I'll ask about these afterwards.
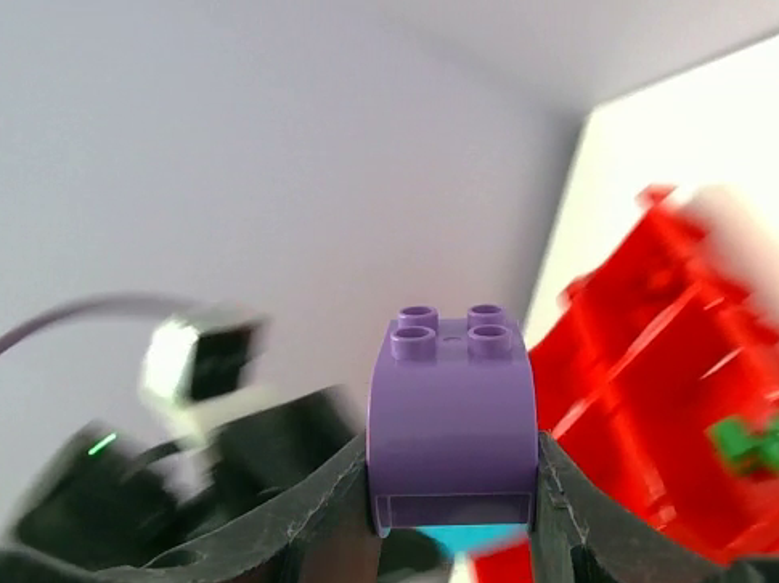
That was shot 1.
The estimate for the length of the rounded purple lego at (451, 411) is 5 cm.
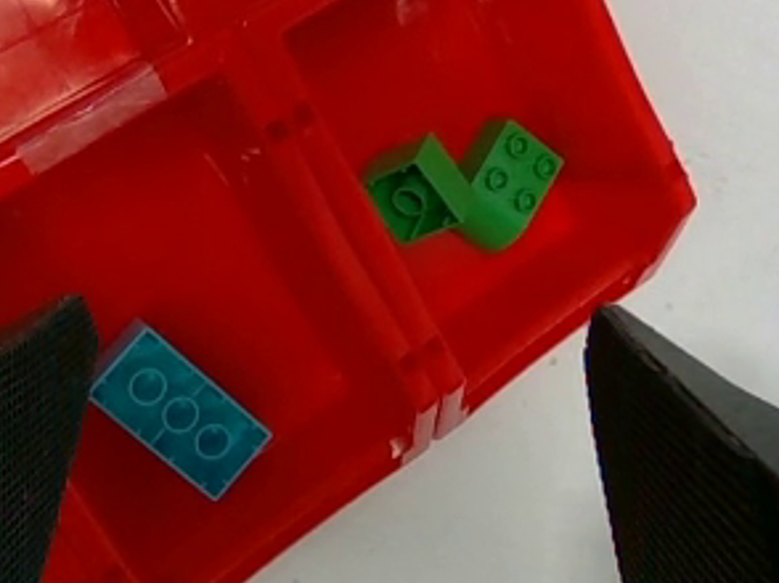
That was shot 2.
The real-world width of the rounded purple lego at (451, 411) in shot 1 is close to 3 cm.
